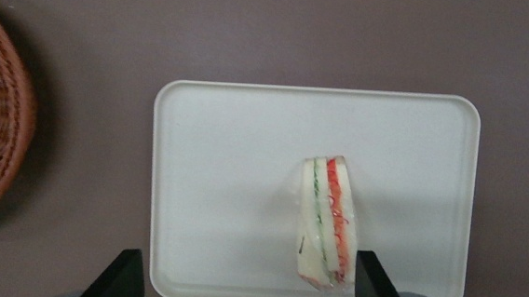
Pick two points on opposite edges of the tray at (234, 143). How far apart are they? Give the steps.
Physical span ≈ 38.0 cm
Opposite edges: (152, 189), (471, 207)
Span in pixels = sqrt((471 - 152)^2 + (207 - 189)^2) = 320 px
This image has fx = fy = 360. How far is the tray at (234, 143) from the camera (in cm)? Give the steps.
Distance = focal length * physical span / span in pixels = 360 * 38.0 / 320 = 42.8 cm
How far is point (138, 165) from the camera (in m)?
0.434
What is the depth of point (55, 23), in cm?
42.4
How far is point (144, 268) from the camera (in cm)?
44.1
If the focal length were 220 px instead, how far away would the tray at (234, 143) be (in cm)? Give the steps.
Distance = focal length * physical span / span in pixels = 220 * 38.0 / 320 = 26.1 cm
